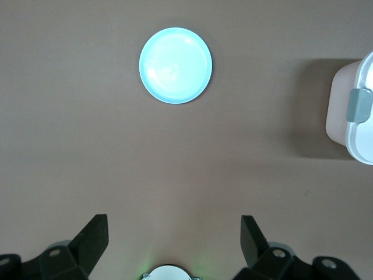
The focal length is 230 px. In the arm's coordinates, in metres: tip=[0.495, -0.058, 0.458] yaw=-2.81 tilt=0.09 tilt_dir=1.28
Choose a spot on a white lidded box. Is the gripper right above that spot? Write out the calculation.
White lidded box: pixel (355, 110)
Where the gripper would land: (194, 137)
Error right in the picture ~ 0.321 m
Error up in the picture ~ 0.071 m
Picture right, in the arm's axes = (cos(yaw), sin(yaw)) = (cos(-2.81), sin(-2.81)) = (-0.946, -0.326)
Picture up, in the arm's axes = (-sin(yaw), cos(yaw)) = (0.326, -0.946)
Move = error right * picture right + error up * picture up = 0.321 * (-0.946, -0.326) + 0.071 * (0.326, -0.946) = (-0.281, -0.172) m
Target = tip + move = (0.495, -0.058) + (-0.281, -0.172) = (0.214, -0.230) m
Length of the move = sqrt((-0.281)**2 + (-0.172)**2) = 0.329 m
Lined up (within 0.02 m)? 0.329 >= 0.02, so no
